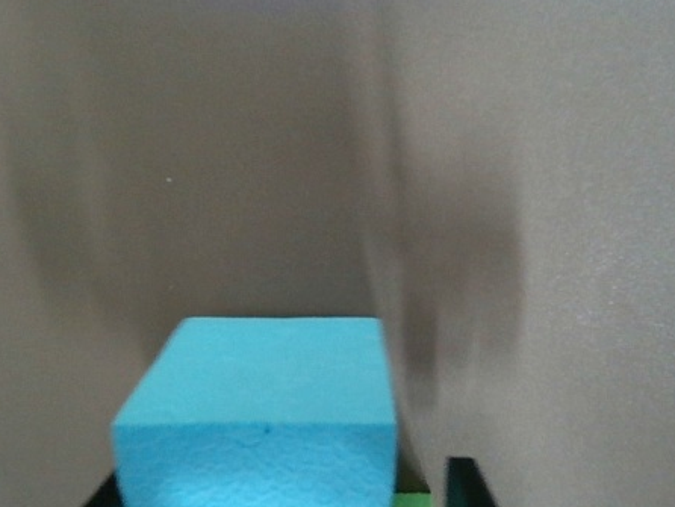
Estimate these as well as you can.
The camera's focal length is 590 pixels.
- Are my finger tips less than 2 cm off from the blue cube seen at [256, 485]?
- no
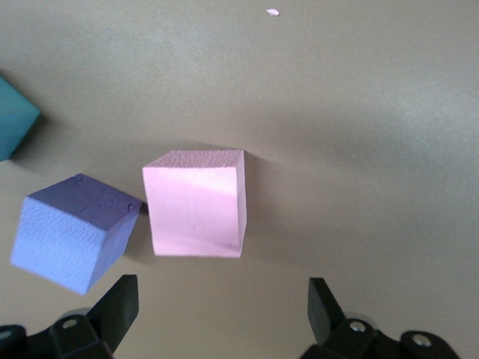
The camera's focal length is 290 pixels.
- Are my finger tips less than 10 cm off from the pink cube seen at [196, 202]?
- yes
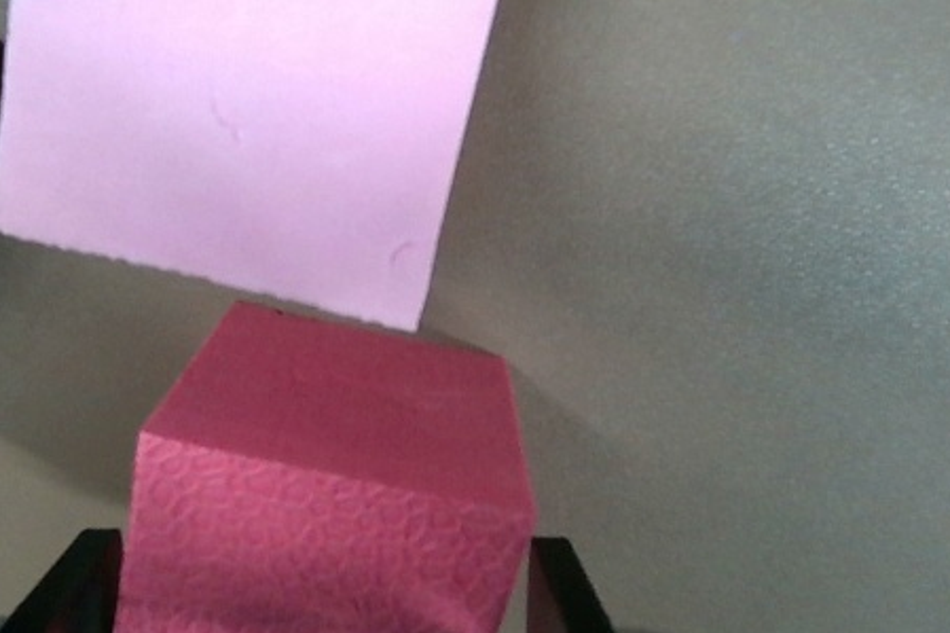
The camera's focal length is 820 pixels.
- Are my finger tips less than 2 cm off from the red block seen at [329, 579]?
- no
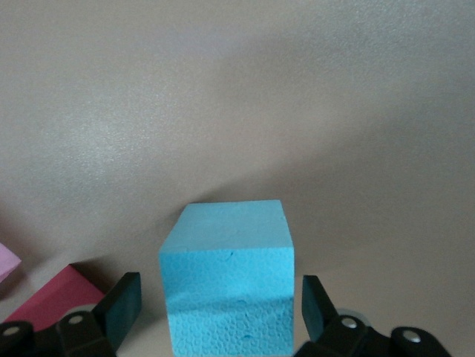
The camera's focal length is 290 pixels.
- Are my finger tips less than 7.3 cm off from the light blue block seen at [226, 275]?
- yes
